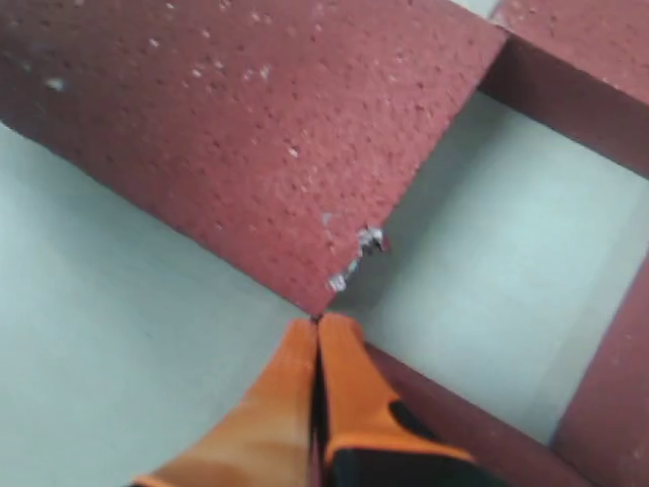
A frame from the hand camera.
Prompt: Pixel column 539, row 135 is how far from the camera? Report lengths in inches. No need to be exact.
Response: About 9 inches from the camera.

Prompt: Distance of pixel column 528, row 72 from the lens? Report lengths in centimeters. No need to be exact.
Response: The camera is 19 centimeters from pixel column 528, row 72.

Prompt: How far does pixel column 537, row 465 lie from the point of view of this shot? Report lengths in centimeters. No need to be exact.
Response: Estimated at 16 centimeters.

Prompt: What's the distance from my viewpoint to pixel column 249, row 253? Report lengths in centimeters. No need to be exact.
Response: That's 16 centimeters.

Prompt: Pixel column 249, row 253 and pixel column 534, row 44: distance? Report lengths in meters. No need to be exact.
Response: 0.12 meters

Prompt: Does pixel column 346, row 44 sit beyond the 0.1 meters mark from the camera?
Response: yes

